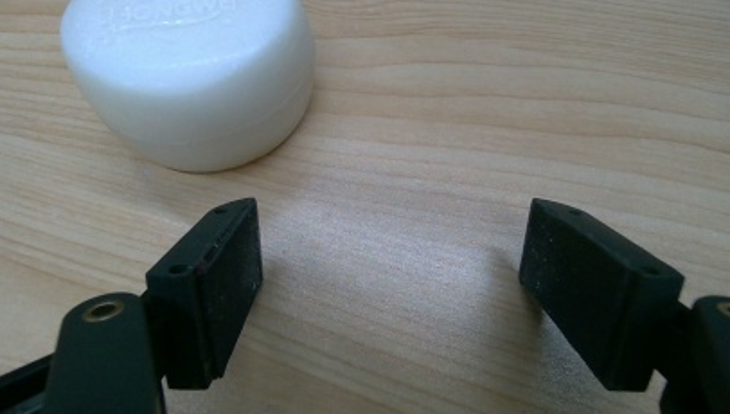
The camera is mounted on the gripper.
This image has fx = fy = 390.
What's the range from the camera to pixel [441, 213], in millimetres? 115 millimetres
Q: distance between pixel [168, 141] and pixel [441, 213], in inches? 3.1 inches
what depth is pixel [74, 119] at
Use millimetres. 129 millimetres
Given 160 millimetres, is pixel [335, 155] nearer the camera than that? yes
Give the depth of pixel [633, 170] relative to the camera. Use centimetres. 12.3 centimetres
